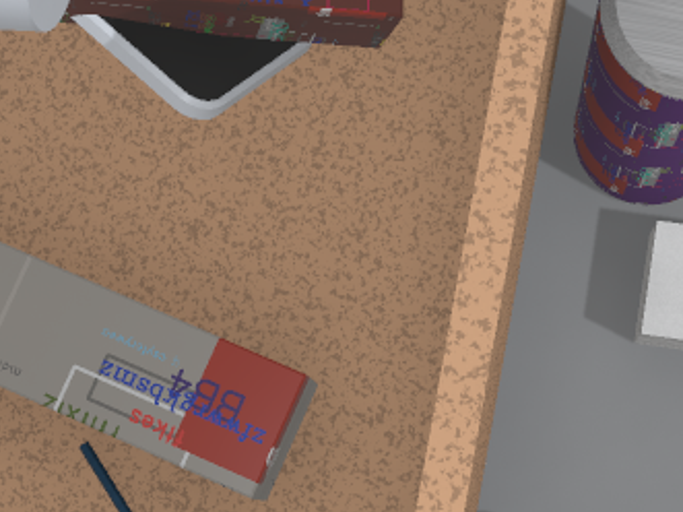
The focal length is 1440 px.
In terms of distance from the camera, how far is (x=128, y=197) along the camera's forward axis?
535 mm

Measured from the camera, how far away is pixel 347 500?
0.51 meters

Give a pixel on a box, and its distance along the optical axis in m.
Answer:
(40, 331), 0.493 m

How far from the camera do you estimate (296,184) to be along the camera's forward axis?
1.737ft

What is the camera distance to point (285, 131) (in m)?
0.53

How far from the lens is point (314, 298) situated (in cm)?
52.1
